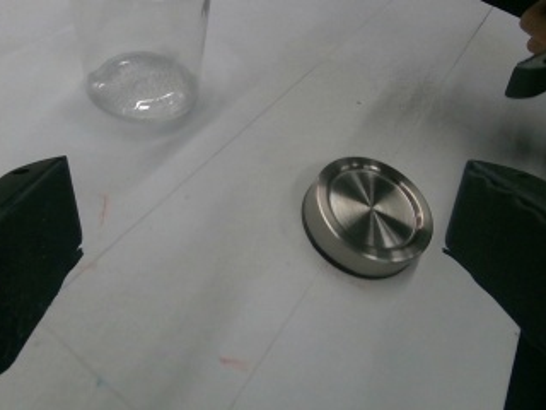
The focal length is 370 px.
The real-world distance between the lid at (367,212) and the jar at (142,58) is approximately 15.5 centimetres.
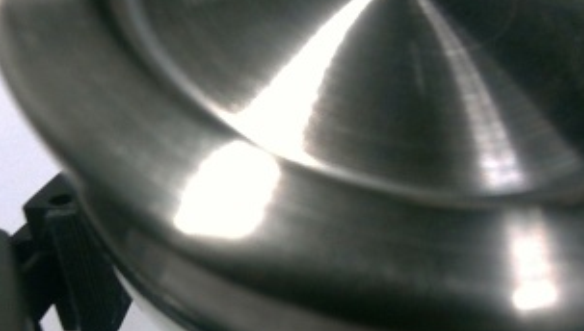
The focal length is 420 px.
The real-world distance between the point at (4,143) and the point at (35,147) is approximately 1.8 centimetres.
